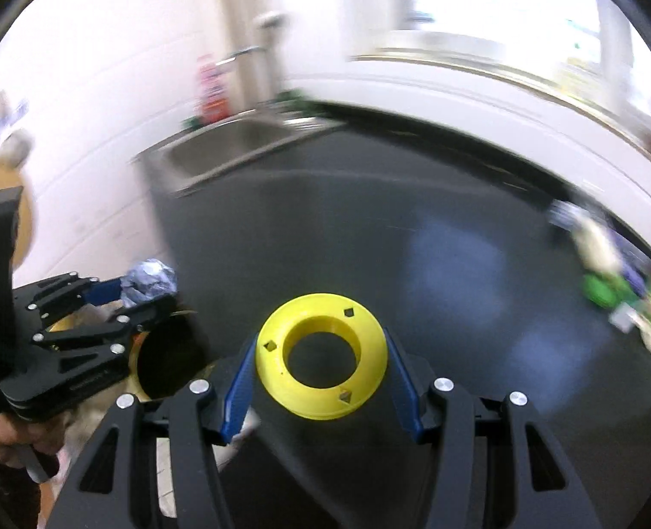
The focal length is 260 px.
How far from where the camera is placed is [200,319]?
0.756 feet

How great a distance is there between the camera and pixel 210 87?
75.4 cm

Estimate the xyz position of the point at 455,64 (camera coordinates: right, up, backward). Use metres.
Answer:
(0.240, 0.373, -0.338)

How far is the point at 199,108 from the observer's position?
2.605ft

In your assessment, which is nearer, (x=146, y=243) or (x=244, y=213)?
(x=244, y=213)

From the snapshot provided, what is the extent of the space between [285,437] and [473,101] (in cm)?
54.7

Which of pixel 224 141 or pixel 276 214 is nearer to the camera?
pixel 276 214

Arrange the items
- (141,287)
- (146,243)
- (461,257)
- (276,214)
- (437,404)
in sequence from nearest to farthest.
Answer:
(437,404) → (141,287) → (461,257) → (276,214) → (146,243)

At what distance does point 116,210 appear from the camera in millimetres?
835

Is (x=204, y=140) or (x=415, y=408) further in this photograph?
(x=204, y=140)

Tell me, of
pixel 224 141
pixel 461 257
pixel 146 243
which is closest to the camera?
pixel 461 257

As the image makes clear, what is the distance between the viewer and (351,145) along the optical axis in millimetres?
475

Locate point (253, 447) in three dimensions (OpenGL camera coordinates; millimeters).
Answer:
(-50, -129, -148)

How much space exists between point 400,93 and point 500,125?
0.227 meters

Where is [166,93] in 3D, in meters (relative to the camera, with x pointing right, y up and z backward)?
(-0.617, 0.677, -0.730)

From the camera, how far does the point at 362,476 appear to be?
0.130 metres

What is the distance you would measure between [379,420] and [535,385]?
0.443 ft

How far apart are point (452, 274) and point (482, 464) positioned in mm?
176

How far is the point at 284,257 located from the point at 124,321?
17.8cm

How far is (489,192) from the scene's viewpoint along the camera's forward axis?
1.084 ft

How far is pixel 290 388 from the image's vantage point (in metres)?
0.096

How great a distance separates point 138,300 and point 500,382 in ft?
0.917

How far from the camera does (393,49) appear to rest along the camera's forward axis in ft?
1.518
